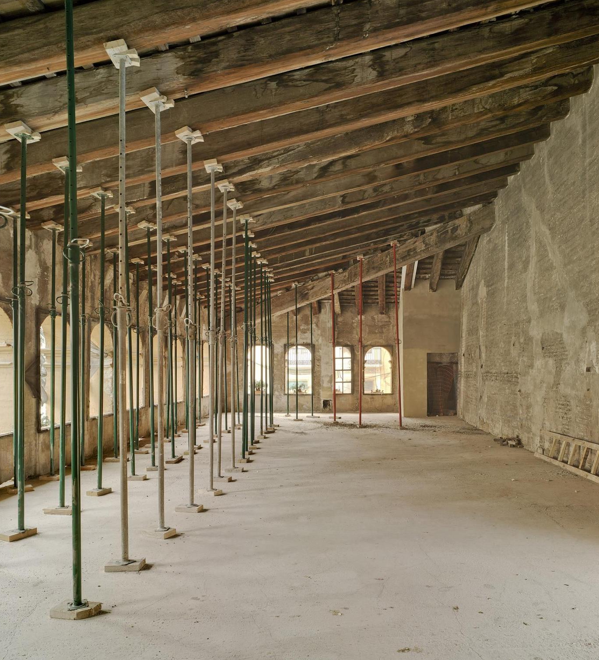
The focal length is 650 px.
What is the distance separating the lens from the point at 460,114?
735cm

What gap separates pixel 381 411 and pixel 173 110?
1425 cm

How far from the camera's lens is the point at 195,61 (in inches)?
184

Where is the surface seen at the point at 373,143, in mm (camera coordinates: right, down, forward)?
(826, -2078, 7121)

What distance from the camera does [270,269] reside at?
13.0 meters

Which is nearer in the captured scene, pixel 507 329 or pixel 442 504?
pixel 442 504

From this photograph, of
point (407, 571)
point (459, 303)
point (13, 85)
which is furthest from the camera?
point (459, 303)

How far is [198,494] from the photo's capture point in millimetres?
6535

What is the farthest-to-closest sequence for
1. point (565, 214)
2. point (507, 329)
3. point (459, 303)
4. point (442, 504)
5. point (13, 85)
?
point (459, 303) → point (507, 329) → point (565, 214) → point (442, 504) → point (13, 85)

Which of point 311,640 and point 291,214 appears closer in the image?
point 311,640

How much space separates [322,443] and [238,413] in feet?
23.4

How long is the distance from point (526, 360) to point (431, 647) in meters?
7.83

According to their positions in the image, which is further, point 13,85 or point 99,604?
point 13,85

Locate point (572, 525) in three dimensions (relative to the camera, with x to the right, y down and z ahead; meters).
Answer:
(2.15, 1.53, 5.12)

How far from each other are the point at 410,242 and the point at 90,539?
437 inches

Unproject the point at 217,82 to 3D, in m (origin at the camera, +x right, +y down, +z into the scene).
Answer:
(-0.60, -1.83, 4.73)

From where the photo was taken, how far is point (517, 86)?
7153mm

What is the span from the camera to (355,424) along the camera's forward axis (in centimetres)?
1455

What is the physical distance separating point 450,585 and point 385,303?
15.3 metres

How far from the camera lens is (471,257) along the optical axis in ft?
47.4

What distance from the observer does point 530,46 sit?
18.9 ft

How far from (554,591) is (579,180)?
18.4 feet

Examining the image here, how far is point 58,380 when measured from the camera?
8741 millimetres
